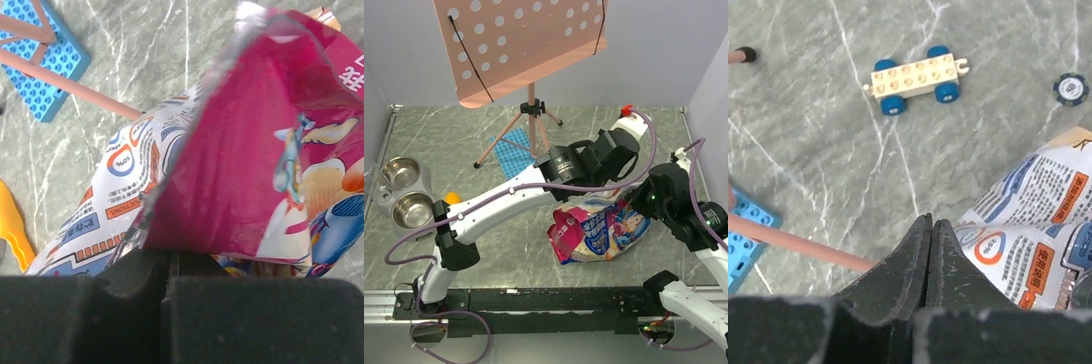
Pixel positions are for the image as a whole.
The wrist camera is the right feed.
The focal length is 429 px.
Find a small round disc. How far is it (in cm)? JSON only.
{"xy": [1070, 88], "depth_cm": 48.3}
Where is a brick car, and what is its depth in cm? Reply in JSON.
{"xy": [916, 83], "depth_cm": 47.8}
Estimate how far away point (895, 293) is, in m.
0.083
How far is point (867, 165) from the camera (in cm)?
49.3
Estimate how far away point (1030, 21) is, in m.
0.511
